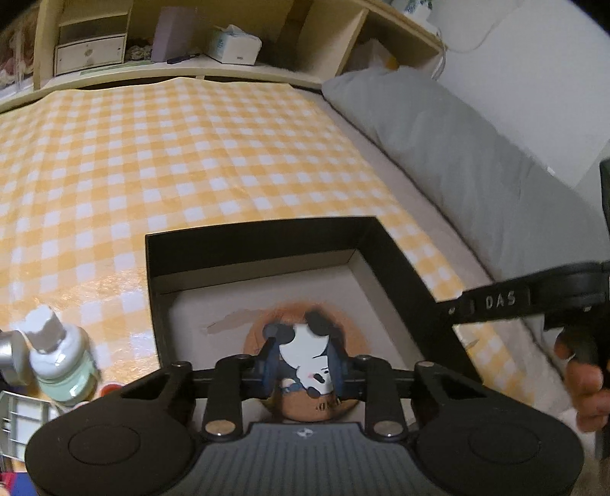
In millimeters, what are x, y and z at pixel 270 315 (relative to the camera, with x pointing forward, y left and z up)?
(217, 25, -29)

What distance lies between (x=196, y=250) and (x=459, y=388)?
0.18 metres

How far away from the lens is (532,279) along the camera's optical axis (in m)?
0.12

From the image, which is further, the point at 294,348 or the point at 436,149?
the point at 436,149

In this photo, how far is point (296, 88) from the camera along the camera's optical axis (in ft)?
1.88

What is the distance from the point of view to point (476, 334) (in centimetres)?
29.7

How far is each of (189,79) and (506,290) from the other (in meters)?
0.58

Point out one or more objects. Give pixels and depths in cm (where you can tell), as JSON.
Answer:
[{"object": "grey pillow", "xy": [439, 130], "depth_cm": 43.8}, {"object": "black open box", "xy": [385, 244], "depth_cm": 23.6}, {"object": "white-capped pale green bottle", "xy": [61, 363]}]

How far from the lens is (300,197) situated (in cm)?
33.1

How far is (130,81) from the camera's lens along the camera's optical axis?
1.232 ft

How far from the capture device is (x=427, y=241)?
372mm

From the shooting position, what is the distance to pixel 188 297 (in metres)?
0.21

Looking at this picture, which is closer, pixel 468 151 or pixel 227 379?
pixel 227 379

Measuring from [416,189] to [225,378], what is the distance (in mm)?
494

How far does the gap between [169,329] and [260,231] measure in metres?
0.10

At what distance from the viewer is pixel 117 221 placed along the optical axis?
0.23 m

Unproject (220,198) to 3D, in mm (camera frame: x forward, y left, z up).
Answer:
(288, 88, 85)

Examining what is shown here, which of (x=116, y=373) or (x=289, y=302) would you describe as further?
(x=289, y=302)
